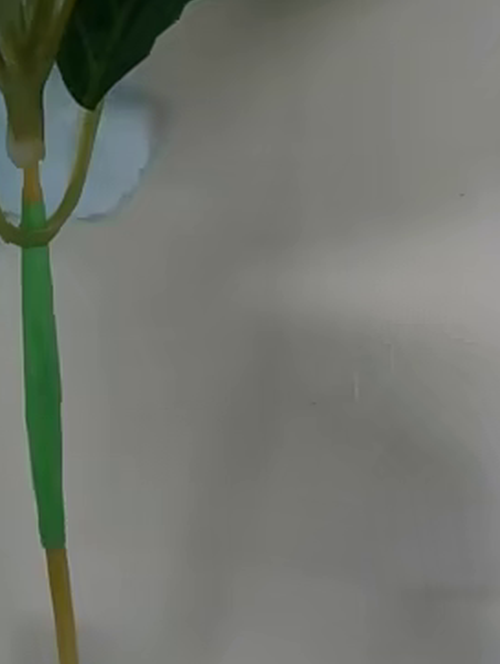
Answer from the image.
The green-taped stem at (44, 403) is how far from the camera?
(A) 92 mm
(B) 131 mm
(B) 131 mm

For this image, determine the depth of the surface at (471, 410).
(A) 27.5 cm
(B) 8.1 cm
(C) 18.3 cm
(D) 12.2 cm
(D) 12.2 cm

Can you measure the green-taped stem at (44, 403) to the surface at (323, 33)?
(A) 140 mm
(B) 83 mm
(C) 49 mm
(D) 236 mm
(B) 83 mm

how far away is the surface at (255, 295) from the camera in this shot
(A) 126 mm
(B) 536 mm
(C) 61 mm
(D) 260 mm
(A) 126 mm

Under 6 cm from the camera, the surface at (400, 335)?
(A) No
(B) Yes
(A) No

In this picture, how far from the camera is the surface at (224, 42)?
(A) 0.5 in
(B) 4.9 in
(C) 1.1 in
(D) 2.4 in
(B) 4.9 in

